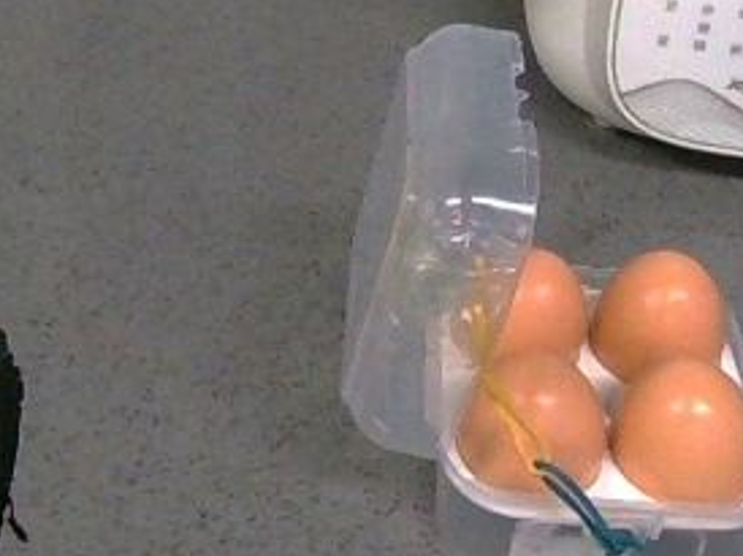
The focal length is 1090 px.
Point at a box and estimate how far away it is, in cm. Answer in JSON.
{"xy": [451, 196], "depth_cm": 23.7}
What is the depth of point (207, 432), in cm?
34.9
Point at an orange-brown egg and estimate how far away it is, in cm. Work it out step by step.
Position in the image: (684, 438)
Endpoints: (686, 359), (686, 500)
Apparent size = 500 - 359 = 141 px
Physical size ~ 3.8 cm
Distance = focal length * physical size / apparent size = 1090 * 3.8 / 141 = 29.4 cm
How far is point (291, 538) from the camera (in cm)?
31.6
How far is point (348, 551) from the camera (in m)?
0.314
